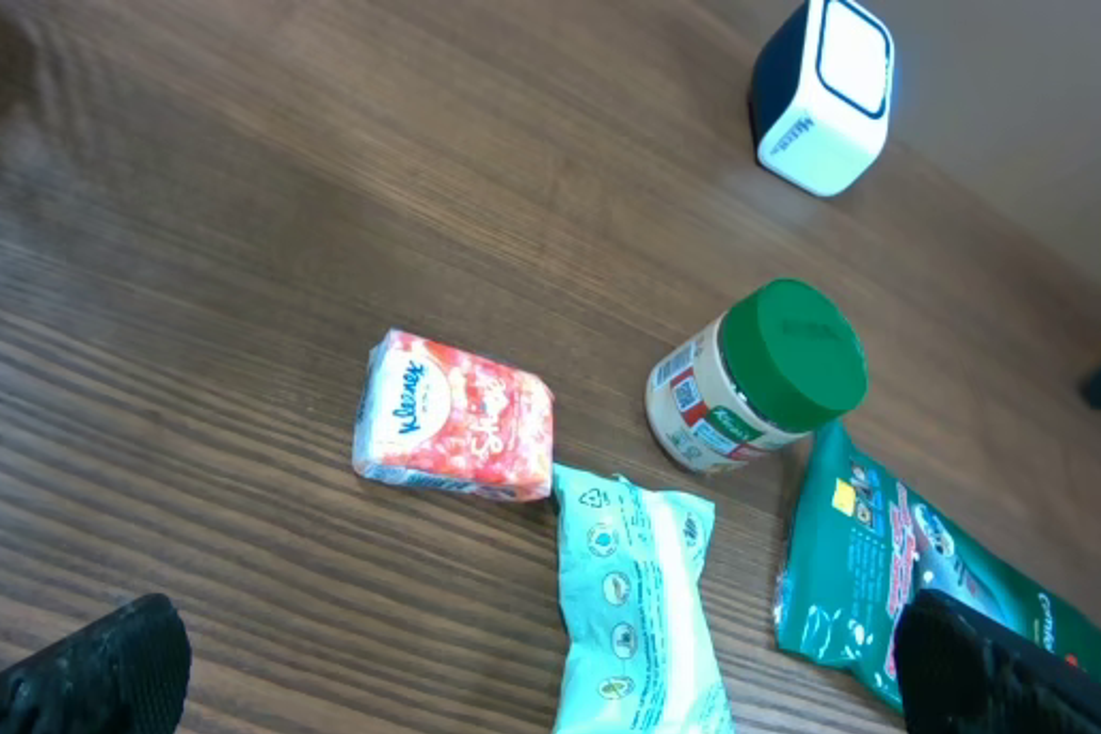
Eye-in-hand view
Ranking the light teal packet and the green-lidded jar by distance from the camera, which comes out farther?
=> The green-lidded jar.
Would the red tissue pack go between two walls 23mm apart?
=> No.
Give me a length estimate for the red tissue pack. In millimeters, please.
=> 74mm.
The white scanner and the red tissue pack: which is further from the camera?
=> The white scanner.
